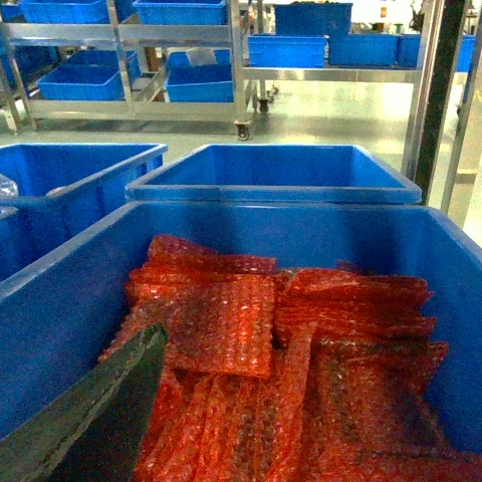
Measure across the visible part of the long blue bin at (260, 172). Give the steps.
Actual span ≈ 35.3 cm
Edges: (155, 171), (403, 175)
Span in pixels = √((403 - 155)² + (175 - 171)²) = 248 px
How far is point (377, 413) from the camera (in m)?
0.306
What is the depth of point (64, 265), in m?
0.309
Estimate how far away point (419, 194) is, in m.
0.491
